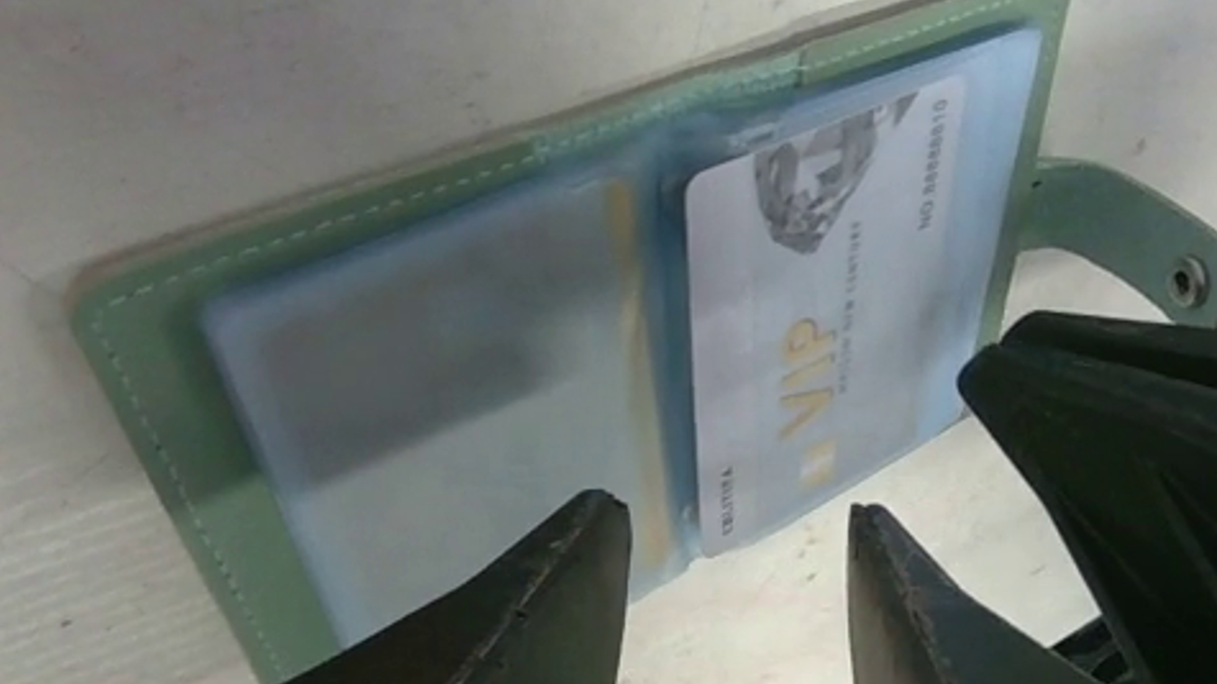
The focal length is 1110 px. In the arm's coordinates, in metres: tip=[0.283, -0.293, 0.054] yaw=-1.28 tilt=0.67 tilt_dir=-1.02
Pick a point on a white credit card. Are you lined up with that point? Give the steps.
White credit card: at (826, 298)
Spot straight below the gripper: (583, 368)
Error right in the picture ≈ 0.045 m
Error up in the picture ≈ -0.004 m
Picture right, in the arm's axes = (cos(yaw), sin(yaw)) = (cos(-1.28), sin(-1.28)) = (0.287, -0.958)
Picture up, in the arm's axes = (-sin(yaw), cos(yaw)) = (0.958, 0.287)
Move = error right × picture right + error up × picture up = 0.045 × (0.287, -0.958) + (-0.004) × (0.958, 0.287) = (0.009, -0.044) m
Target = tip + move = (0.283, -0.293) + (0.009, -0.044) = (0.292, -0.337) m
Length of the move = √(0.009² + (-0.044)²) = 0.045 m
Lined up (within 0.02 m)? 0.045 ≥ 0.02, so no
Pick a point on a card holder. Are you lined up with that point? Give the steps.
Card holder: at (395, 357)
Spot straight below the gripper: (583, 368)
Error right in the picture ≈ -0.027 m
Error up in the picture ≈ 0.014 m
Picture right, in the arm's axes = (cos(yaw), sin(yaw)) = (cos(-1.28), sin(-1.28)) = (0.287, -0.958)
Picture up, in the arm's axes = (-sin(yaw), cos(yaw)) = (0.958, 0.287)
Move = error right × picture right + error up × picture up = -0.027 × (0.287, -0.958) + 0.014 × (0.958, 0.287) = (0.006, 0.030) m
Target = tip + move = (0.283, -0.293) + (0.006, 0.030) = (0.289, -0.263) m
Length of the move = √(0.006² + 0.030²) = 0.031 m
Lined up (within 0.02 m)? 0.031 ≥ 0.02, so no
